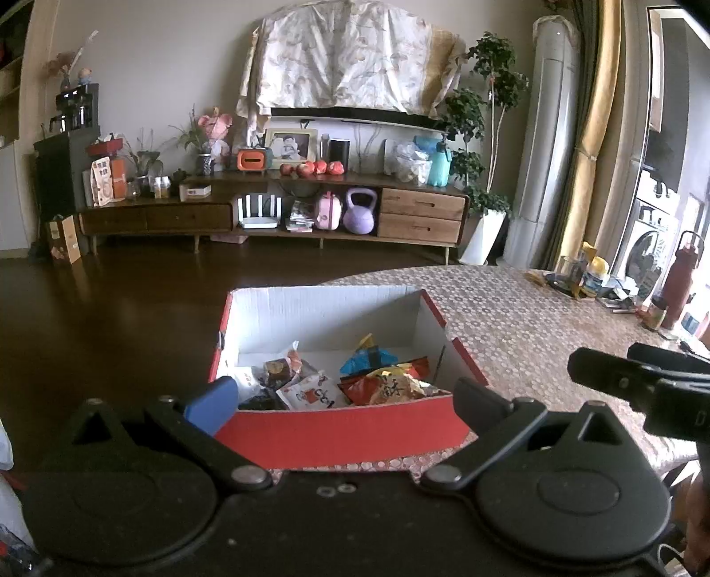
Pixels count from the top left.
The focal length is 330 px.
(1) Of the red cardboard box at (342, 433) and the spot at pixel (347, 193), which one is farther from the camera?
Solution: spot at pixel (347, 193)
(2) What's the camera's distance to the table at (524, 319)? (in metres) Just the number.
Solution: 0.64
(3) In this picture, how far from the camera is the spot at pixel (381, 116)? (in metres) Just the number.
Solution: 1.78
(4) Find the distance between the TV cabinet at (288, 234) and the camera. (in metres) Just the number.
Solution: 1.89
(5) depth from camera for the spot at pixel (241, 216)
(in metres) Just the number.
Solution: 1.91
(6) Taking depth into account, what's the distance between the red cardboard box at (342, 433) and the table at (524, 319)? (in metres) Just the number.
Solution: 0.52
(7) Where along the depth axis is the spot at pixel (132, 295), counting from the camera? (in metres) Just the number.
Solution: 1.50
